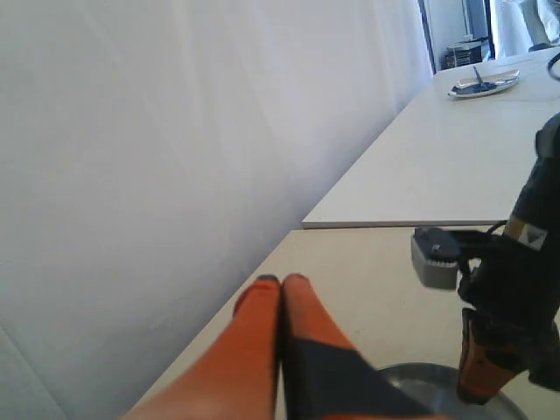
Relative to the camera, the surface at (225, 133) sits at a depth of 1052 mm.
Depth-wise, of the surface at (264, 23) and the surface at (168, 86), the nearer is the surface at (168, 86).
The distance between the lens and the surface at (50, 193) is 745 mm.
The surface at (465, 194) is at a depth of 962 mm.
